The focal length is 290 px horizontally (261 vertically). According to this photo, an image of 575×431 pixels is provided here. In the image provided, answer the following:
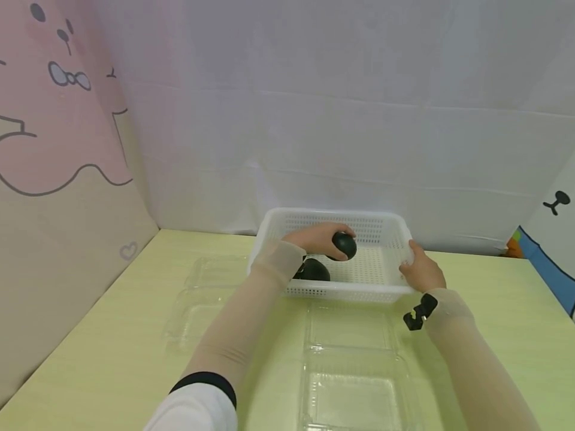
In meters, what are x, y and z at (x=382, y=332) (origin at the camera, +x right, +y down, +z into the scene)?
(0.186, 0.252, 0.544)

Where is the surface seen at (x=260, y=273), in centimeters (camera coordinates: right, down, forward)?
(-4.1, 10.0, 44.4)

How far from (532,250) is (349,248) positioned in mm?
490

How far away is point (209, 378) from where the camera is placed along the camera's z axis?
33.0 cm

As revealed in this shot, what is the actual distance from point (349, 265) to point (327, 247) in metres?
0.222

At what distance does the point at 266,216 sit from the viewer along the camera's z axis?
0.706 metres

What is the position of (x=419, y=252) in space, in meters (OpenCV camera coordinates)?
(0.261, 0.082, 0.550)

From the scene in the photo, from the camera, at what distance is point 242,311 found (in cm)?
41.3

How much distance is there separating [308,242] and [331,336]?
223mm

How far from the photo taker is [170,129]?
26.53 inches

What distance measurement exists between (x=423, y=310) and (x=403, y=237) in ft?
0.688

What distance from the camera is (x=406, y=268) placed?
21.33 inches

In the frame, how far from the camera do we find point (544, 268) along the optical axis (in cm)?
62.6

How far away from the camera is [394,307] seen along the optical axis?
0.579 m

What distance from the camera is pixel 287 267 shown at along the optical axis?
0.457 metres

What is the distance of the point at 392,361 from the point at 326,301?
16.9cm

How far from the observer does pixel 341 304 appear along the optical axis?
0.596 meters
